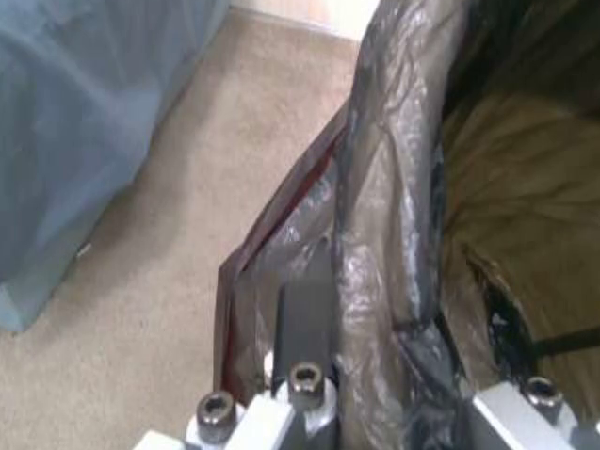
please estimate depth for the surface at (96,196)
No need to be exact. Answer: Approximately 0.48 m.
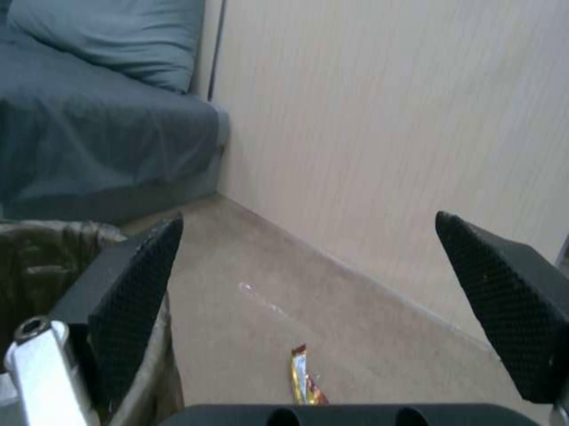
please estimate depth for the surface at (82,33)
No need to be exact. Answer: Approximately 1.00 m.
